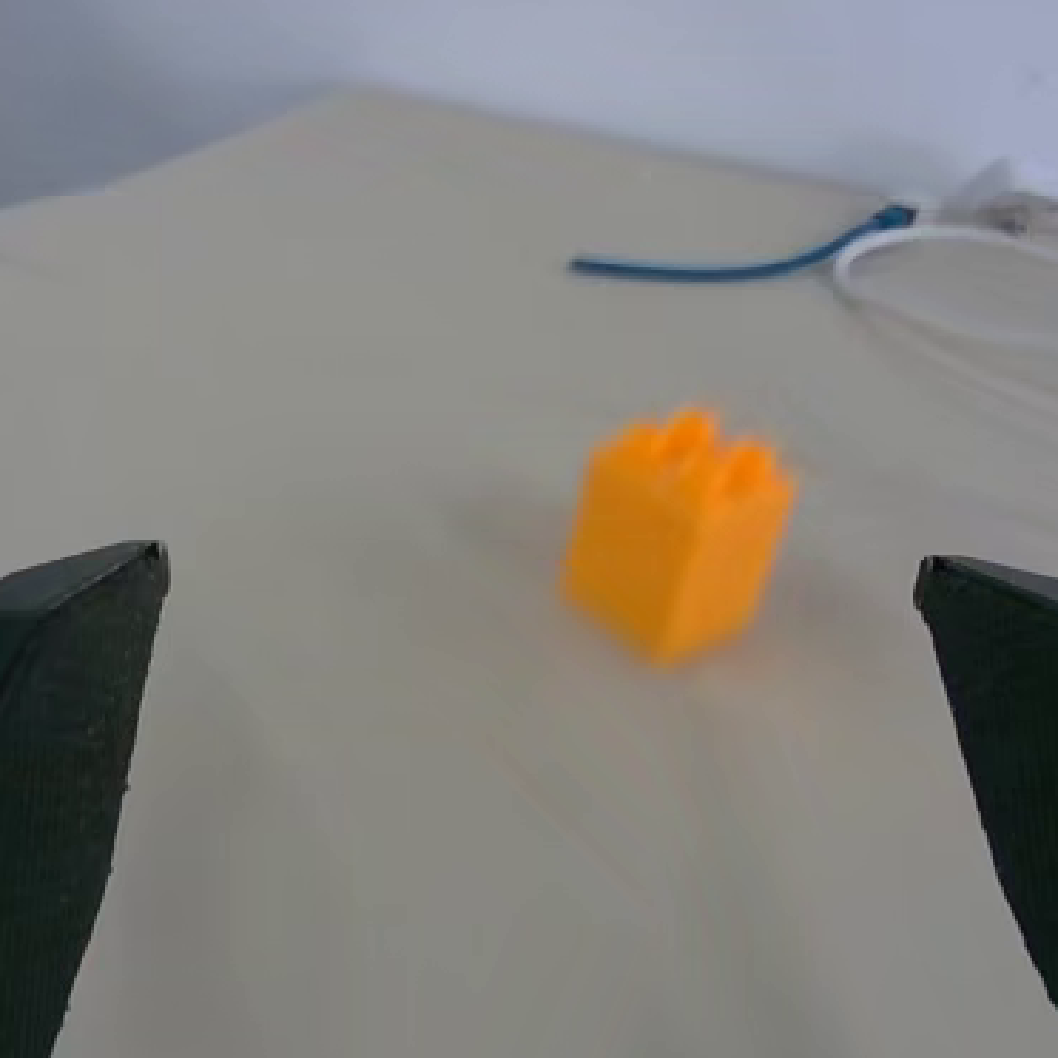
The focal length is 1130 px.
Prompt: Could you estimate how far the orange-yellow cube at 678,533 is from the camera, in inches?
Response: 8.9

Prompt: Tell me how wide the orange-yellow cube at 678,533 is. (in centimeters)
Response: 4.3

